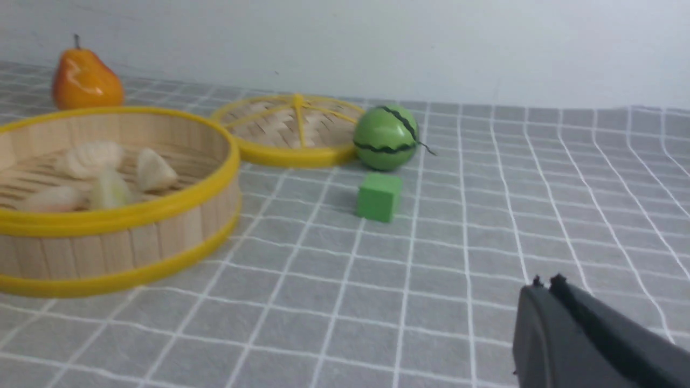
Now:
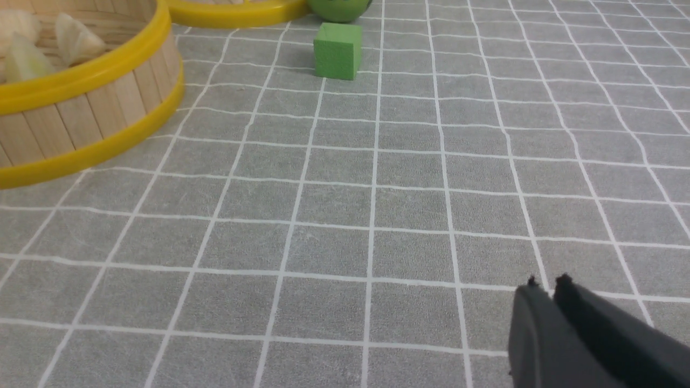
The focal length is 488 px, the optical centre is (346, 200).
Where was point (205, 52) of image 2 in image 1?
[261, 187]
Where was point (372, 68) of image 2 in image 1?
[407, 213]
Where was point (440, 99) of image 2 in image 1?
[469, 248]
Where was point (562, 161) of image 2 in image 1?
hidden
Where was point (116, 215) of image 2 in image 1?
[160, 334]
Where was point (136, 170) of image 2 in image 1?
[184, 292]
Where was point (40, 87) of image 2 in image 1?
[119, 212]
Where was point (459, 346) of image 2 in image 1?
out of view
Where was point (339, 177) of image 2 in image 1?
[370, 315]
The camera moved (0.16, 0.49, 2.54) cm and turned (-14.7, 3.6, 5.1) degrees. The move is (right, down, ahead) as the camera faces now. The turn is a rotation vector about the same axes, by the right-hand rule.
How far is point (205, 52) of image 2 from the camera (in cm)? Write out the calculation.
Match in image 1: (261, 187)
Lens distortion: small
Without the rotation = (261, 187) rotated by (14.7, -3.6, -5.1) degrees = (218, 67)
Shift in y = 67 - 52 = 15 px
Pixels from centre = 67 - 200 = -133 px
Depth = (focal length * move down - pixels from centre * move ahead) / shift = (488 * 0.49 - (-133) * 2.54) / 15 = (239.12 - (-337.82)) / 15 = 576.94 / 15 = 38.5 cm
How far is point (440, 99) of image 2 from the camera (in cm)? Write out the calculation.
Match in image 1: (469, 248)
Lens distortion: small
Without the rotation = (469, 248) rotated by (14.7, -3.6, -5.1) degrees = (436, 113)
Shift in y = 113 - 99 = 14 px
Pixels from centre = 113 - 200 = -87 px
Depth = (focal length * move down - pixels from centre * move ahead) / shift = (488 * 0.49 - (-87) * 2.54) / 14 = (239.12 - (-220.98)) / 14 = 460.1 / 14 = 32.9 cm
